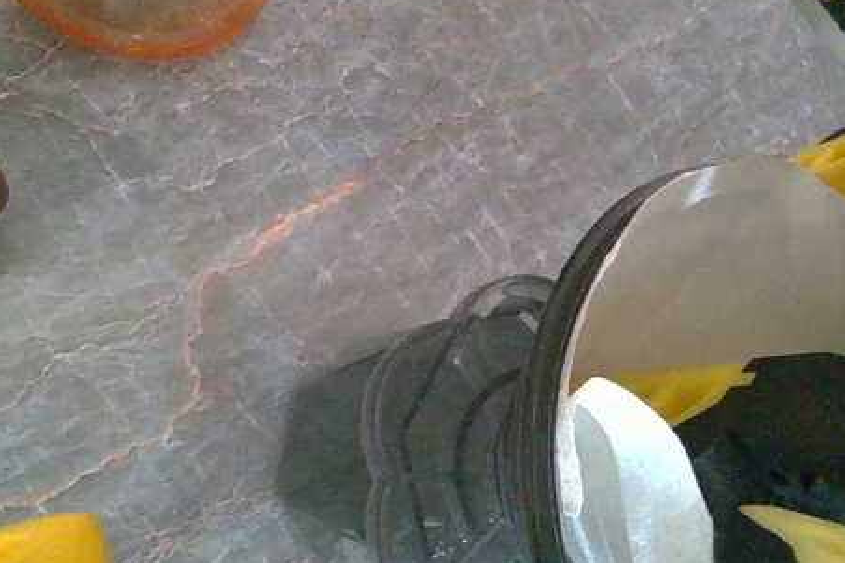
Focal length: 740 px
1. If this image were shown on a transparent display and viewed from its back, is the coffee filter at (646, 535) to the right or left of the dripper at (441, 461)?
Left
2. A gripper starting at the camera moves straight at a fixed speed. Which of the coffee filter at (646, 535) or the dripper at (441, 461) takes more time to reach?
The dripper
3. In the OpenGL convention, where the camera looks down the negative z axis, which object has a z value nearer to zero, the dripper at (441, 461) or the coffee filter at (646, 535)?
The coffee filter
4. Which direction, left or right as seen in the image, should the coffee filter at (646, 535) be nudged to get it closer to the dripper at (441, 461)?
Left
